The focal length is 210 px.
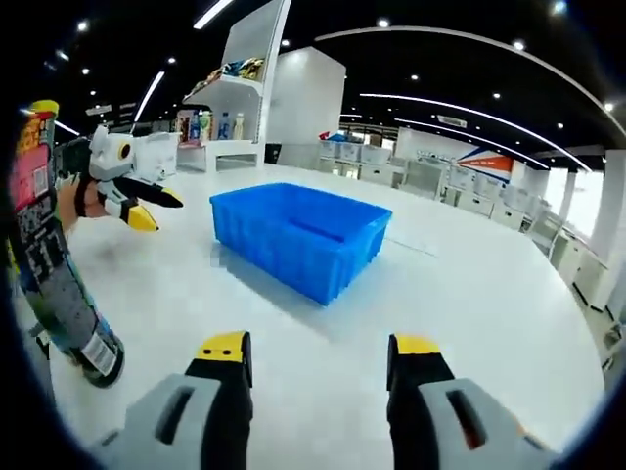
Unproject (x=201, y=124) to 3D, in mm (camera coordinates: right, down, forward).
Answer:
(-675, -609, 865)

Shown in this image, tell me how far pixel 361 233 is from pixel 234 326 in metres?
0.16

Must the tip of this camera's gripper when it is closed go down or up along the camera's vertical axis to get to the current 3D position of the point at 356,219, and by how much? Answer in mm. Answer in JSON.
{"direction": "up", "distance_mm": 81}

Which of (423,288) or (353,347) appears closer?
(353,347)

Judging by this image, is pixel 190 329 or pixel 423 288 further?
pixel 423 288

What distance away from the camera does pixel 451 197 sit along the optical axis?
201.0 centimetres

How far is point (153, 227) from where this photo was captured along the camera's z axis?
200 mm

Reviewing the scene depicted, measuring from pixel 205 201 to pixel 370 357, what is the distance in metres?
0.53

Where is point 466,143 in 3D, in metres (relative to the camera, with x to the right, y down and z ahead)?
(4.628, -2.997, 5.028)

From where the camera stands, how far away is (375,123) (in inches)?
205.32

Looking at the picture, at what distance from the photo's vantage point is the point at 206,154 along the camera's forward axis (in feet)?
2.84

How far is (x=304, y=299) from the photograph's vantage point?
0.710 feet

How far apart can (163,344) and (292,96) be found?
3140 mm

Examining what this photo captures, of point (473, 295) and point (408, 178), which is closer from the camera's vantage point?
point (473, 295)

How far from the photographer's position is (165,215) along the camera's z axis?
1.225 feet

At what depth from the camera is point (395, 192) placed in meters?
0.87

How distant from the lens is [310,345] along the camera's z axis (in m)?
0.16

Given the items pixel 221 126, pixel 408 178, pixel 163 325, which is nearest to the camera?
pixel 163 325

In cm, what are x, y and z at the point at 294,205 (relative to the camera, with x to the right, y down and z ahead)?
(-5.6, -5.9, 39.2)

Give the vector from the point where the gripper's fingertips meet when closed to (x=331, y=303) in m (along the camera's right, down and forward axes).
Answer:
(-0.003, 0.018, 0.089)

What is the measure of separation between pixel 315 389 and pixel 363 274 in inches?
6.77

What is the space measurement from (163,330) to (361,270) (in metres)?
0.25

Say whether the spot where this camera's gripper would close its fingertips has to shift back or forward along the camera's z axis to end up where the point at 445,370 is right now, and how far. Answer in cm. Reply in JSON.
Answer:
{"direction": "back", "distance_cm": 6.9}

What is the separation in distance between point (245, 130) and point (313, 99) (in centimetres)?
207.1

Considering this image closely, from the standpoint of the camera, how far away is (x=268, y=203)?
0.37 metres

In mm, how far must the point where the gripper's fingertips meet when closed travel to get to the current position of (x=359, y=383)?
63

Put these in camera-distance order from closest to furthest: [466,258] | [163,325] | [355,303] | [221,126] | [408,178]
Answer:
[163,325], [355,303], [466,258], [221,126], [408,178]
